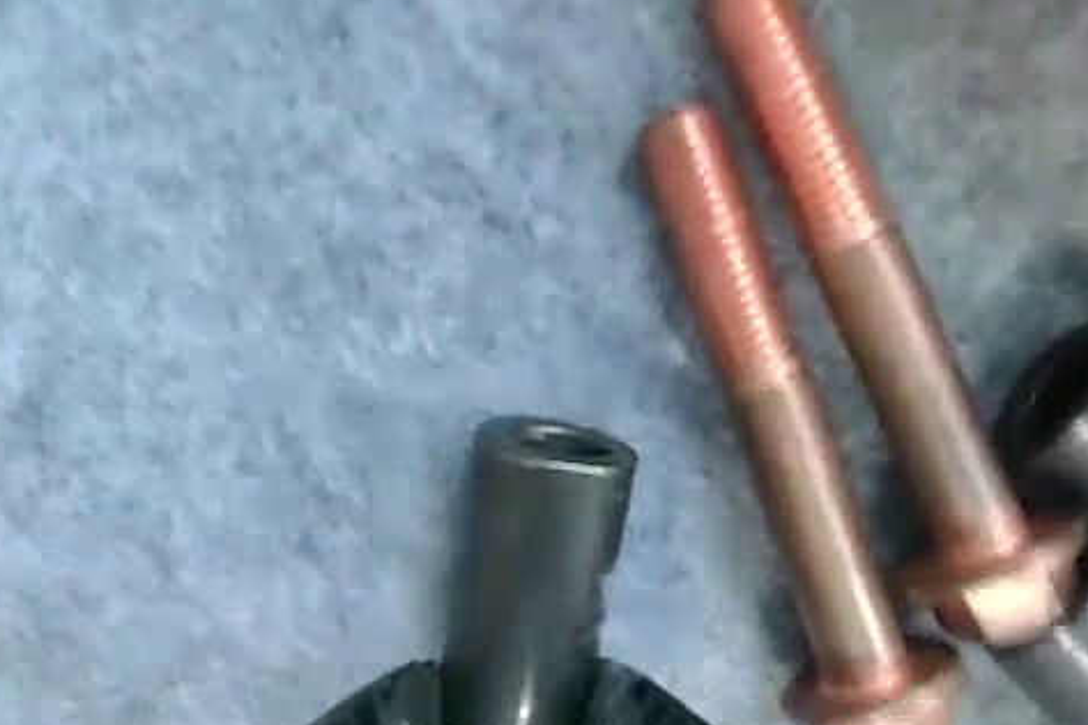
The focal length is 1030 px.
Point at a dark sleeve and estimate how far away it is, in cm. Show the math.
Pixel: (537, 551)
Opposite edges: (454, 573), (601, 599)
Size in the image = sqrt((601 - 454)^2 + (599 - 573)^2) = 149 px
Actual size: about 1.6 cm
Depth = focal length * actual size / size in the image = 1030 * 1.6 / 149 = 11.1 cm
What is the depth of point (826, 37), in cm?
10.9
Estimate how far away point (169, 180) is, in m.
0.114
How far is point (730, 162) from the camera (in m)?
0.108
